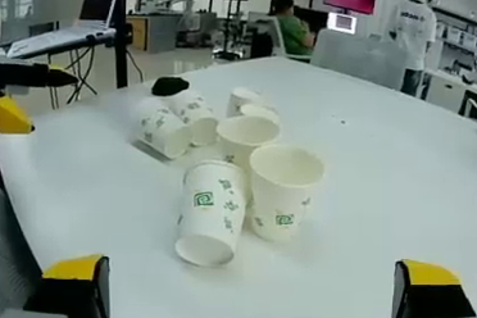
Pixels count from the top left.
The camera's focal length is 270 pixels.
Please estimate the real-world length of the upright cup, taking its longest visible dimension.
10.1 cm
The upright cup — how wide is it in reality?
5.5 cm
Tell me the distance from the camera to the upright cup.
22.8 cm
